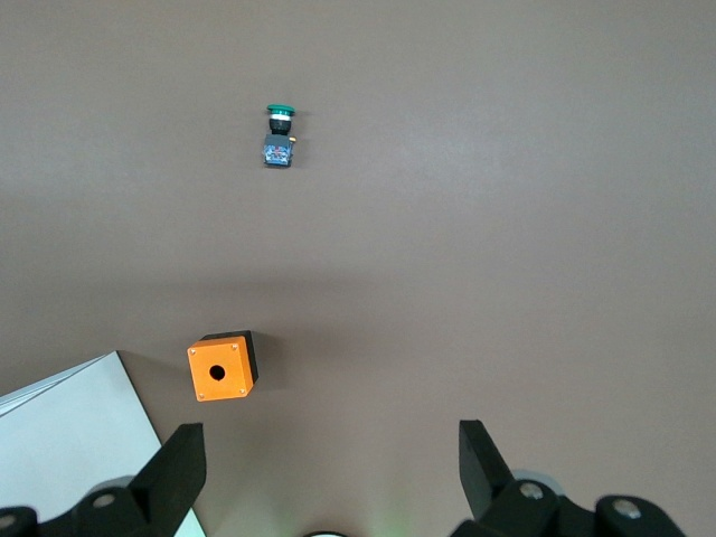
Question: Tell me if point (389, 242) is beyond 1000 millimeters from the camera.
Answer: no

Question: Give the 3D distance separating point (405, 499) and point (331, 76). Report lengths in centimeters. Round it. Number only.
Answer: 64

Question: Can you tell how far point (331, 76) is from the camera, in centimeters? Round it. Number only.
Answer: 59

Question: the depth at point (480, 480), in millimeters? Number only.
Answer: 122

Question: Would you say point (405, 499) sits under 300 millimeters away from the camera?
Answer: no

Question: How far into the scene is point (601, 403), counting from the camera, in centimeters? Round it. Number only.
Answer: 65

